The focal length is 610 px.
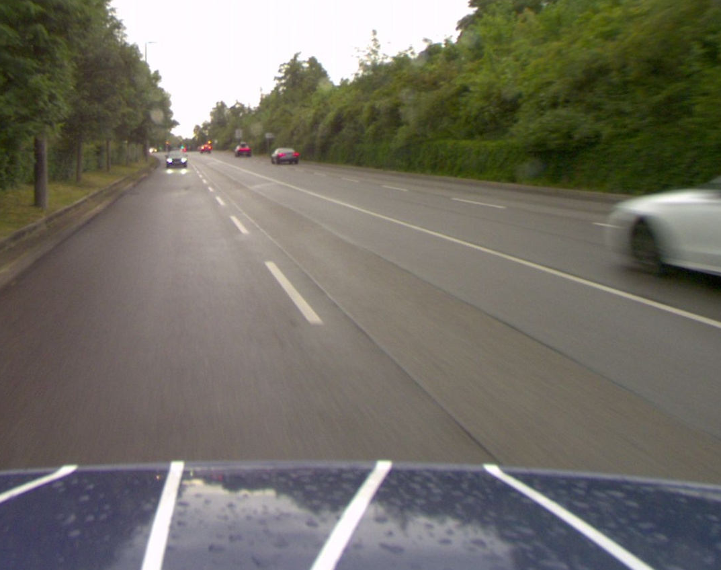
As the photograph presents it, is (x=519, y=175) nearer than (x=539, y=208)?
No

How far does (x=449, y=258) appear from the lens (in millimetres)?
9642

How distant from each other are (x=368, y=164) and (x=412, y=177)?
1078 cm

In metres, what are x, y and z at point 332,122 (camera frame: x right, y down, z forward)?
(-2.13, -12.21, 46.94)

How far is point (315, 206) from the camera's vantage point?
1660cm

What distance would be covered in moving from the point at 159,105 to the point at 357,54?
50.0ft

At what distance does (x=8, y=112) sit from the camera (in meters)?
8.28

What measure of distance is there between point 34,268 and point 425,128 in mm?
25644

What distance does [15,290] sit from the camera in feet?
22.7

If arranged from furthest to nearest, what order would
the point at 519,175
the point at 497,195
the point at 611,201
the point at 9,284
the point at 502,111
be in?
the point at 502,111 > the point at 519,175 > the point at 497,195 > the point at 611,201 > the point at 9,284

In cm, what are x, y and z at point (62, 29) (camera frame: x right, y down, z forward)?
(-503, -427, 910)

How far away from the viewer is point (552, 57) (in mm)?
19972

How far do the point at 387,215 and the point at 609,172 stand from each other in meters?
7.21

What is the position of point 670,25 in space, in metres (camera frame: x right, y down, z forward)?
(7.42, -6.55, 17.10)

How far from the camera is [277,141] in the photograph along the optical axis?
7376 centimetres

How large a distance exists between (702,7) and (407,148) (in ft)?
52.9

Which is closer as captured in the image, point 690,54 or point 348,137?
point 690,54

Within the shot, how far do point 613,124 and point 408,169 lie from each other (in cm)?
1402

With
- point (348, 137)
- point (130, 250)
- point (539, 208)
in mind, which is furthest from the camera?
point (348, 137)

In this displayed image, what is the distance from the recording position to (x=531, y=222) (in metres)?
13.6

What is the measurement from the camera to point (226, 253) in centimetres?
953

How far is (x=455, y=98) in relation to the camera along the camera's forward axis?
2889cm

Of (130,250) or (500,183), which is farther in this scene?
(500,183)
